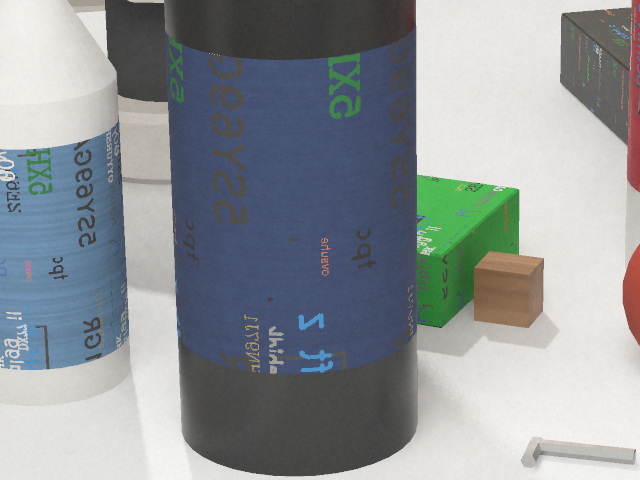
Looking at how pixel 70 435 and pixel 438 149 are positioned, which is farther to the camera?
pixel 438 149

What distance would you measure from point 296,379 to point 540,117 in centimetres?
41.9

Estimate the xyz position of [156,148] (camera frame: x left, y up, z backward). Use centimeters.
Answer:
(7.6, 4.3, -118.7)

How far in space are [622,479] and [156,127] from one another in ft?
1.189

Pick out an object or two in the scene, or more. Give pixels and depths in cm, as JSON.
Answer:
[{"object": "hex key", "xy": [576, 452], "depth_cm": 91.6}]

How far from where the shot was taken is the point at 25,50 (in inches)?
36.55

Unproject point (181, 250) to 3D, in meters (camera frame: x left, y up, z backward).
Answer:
(0.049, -0.004, -0.905)

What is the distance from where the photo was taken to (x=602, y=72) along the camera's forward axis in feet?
4.141

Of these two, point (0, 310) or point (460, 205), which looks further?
point (460, 205)

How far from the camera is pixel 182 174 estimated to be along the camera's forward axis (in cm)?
89.1

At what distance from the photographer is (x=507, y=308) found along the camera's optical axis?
1.031 m

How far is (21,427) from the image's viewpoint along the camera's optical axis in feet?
3.119

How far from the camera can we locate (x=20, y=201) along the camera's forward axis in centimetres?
93.8

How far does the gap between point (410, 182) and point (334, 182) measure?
0.039 m

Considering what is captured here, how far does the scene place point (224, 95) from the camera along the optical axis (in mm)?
863

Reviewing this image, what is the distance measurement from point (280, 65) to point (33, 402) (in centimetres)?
19.1

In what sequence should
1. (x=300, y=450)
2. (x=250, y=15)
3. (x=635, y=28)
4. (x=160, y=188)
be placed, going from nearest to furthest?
1. (x=250, y=15)
2. (x=300, y=450)
3. (x=635, y=28)
4. (x=160, y=188)

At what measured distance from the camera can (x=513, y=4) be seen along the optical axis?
4.837 feet
